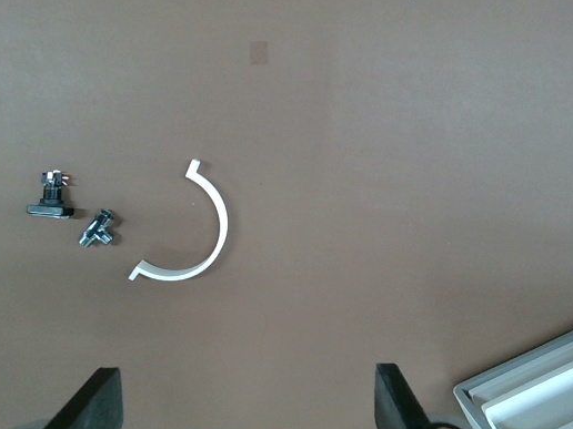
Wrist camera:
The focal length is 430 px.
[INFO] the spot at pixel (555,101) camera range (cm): 58.5
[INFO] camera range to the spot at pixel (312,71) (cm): 57.5
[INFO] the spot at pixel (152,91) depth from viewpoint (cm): 57.7
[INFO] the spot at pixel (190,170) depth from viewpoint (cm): 58.4
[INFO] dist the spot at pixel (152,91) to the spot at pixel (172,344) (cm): 36.7
